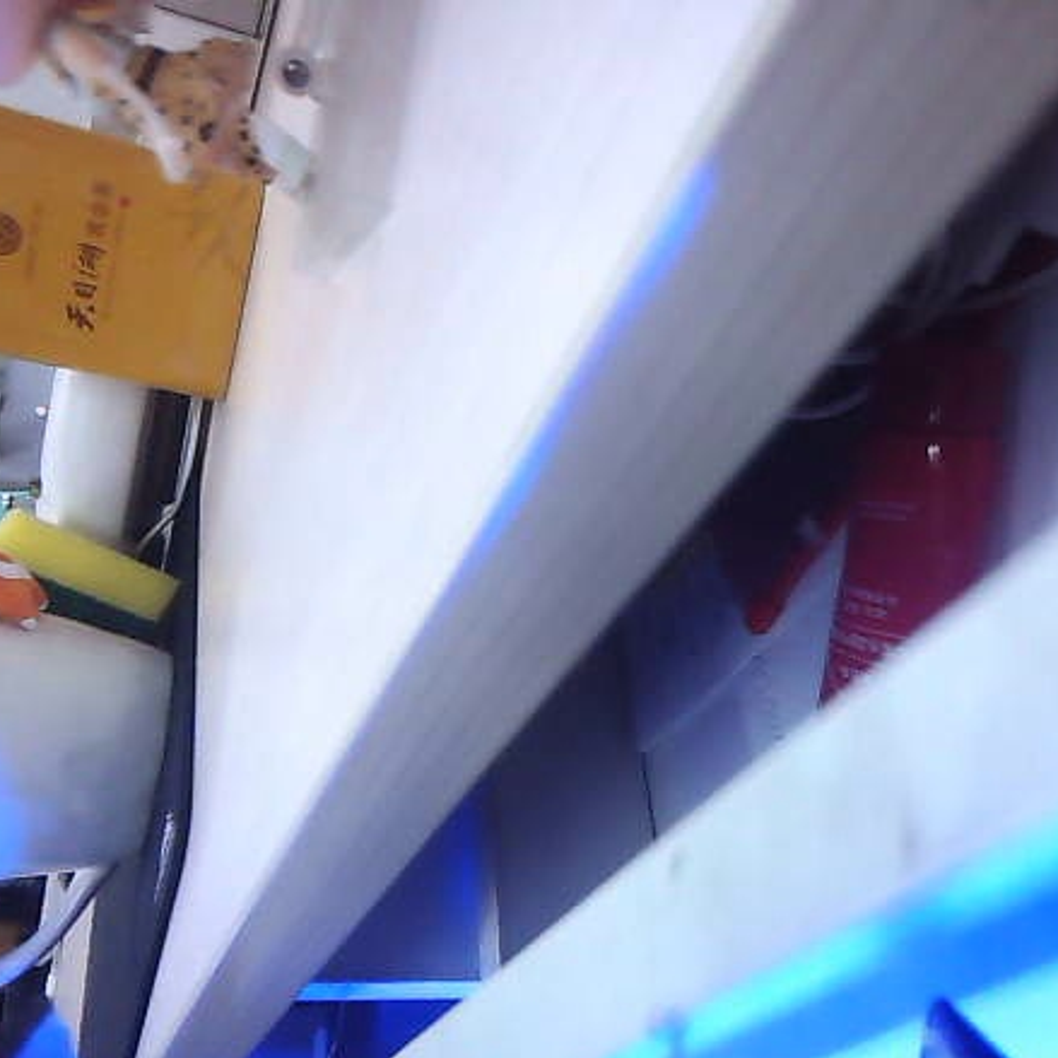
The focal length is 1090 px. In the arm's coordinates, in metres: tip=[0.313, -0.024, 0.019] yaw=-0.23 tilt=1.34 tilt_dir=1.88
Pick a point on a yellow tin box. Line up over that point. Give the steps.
Yellow tin box: pixel (3, 230)
Going straight down, the gripper lands at: (767, 1016)
Offset right in the picture ~ -0.256 m
Offset up in the picture ~ 0.256 m
Picture right, in the arm's axes = (cos(yaw), sin(yaw)) = (cos(-0.23), sin(-0.23)) = (0.974, -0.228)
Picture up, in the arm's axes = (-sin(yaw), cos(yaw)) = (0.228, 0.974)
Move = offset right * picture right + offset up * picture up = -0.256 * (0.974, -0.228) + 0.256 * (0.228, 0.974) = (-0.191, 0.308) m
Target = tip + move = (0.313, -0.024) + (-0.191, 0.308) = (0.122, 0.284) m
Length of the move = sqrt((-0.191)**2 + 0.308**2) = 0.362 m
Already lined up (within 0.02 m)? 0.362 >= 0.02, so no
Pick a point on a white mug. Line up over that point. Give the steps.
White mug: pixel (30, 733)
Going straight down, the gripper lands at: (767, 1016)
Offset right in the picture ~ -0.300 m
Offset up in the picture ~ 0.095 m
Picture right, in the arm's axes = (cos(yaw), sin(yaw)) = (cos(-0.23), sin(-0.23)) = (0.974, -0.228)
Picture up, in the arm's axes = (-sin(yaw), cos(yaw)) = (0.228, 0.974)
Move = offset right * picture right + offset up * picture up = -0.300 * (0.974, -0.228) + 0.095 * (0.228, 0.974) = (-0.271, 0.161) m
Target = tip + move = (0.313, -0.024) + (-0.271, 0.161) = (0.042, 0.137) m
Length of the move = sqrt((-0.271)**2 + 0.161**2) = 0.315 m
Already lined up (within 0.02 m)? 0.315 >= 0.02, so no
